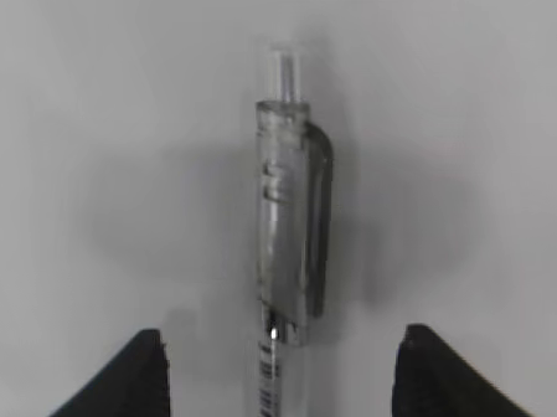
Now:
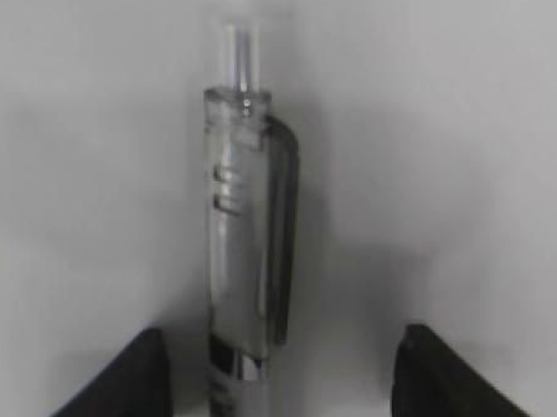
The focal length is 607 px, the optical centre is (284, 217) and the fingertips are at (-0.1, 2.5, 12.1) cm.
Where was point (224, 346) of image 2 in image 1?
[270, 312]
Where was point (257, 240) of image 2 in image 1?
[299, 224]
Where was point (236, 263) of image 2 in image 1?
[281, 243]
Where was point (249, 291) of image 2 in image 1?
[292, 266]
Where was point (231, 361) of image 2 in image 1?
[276, 326]
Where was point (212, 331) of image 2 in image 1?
[260, 300]
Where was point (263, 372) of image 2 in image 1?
[303, 339]
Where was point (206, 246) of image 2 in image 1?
[256, 229]
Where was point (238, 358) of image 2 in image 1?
[282, 324]
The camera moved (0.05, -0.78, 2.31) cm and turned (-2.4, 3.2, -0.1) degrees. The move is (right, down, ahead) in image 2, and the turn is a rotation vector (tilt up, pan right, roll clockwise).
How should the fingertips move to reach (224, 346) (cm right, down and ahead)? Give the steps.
In image 1: (270, 312)
Lens distortion: small
Corrected for the turn = (270, 312) rotated by (2.4, -3.2, 0.1) degrees = (236, 286)
Parallax in y = 286 - 346 = -60 px
Pixels from centre = 286 - 217 = 69 px
Depth = (focal length × move down - pixels from centre × move ahead) / parallax = (607 × (-0.78) - 69 × 2.31) / (-60) = (-473.46 - 159.39) / (-60) = -632.85 / (-60) = 10.5 cm
Right of the camera = (x - centre x) × depth / focal length = (224 - 284) × 10.5 / 607 = -1.0 cm
Down from the camera = (y - centre y) × depth / focal length = (346 - 217) × 10.5 / 607 = 2.2 cm
Offset = (right, down, depth) - fingertips = (-1.0, 2.2, 10.5) - (-0.1, 2.5, 12.1) = (-0.9, -0.3, -1.6) cm
Is that point where the fingertips would close? yes
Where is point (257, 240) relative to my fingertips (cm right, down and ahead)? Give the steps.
In image 1: (299, 224)
Lens distortion: small
Corrected for the turn = (299, 224) rotated by (2.4, -3.2, 0.1) degrees = (265, 199)
Parallax in y = 199 - 240 = -41 px
Pixels from centre = 199 - 217 = -18 px
Depth = (focal length × move down - pixels from centre × move ahead) / parallax = (607 × (-0.78) - (-18) × 2.31) / (-41) = (-473.46 - (-41.58)) / (-41) = -431.88 / (-41) = 10.5 cm
Right of the camera = (x - centre x) × depth / focal length = (257 - 284) × 10.5 / 607 = -0.5 cm
Down from the camera = (y - centre y) × depth / focal length = (240 - 217) × 10.5 / 607 = 0.4 cm
Offset = (right, down, depth) - fingertips = (-0.5, 0.4, 10.5) - (-0.1, 2.5, 12.1) = (-0.4, -2.1, -1.6) cm
Is that point where the fingertips would close? no
